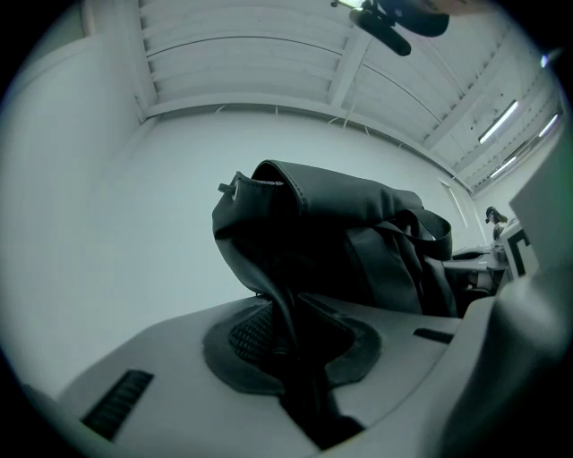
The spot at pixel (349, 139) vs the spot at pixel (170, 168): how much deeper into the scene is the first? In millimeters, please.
about 439 mm
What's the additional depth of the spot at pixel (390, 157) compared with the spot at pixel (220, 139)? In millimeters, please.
about 349 mm
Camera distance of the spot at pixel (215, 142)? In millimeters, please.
about 770 mm
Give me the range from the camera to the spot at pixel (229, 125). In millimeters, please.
about 869 mm
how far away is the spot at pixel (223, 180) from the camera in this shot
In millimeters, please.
about 664 mm
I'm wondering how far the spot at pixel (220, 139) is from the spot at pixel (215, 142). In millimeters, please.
about 52 mm
